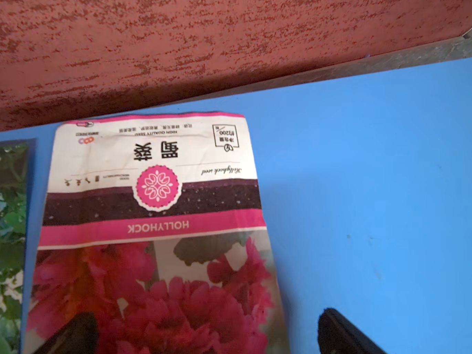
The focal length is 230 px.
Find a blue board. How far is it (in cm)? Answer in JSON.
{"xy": [398, 159], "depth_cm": 14.1}
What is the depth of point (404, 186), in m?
0.135
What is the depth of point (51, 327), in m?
0.098
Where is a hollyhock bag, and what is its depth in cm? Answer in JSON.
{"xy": [155, 252], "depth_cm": 11.2}
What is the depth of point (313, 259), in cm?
11.8
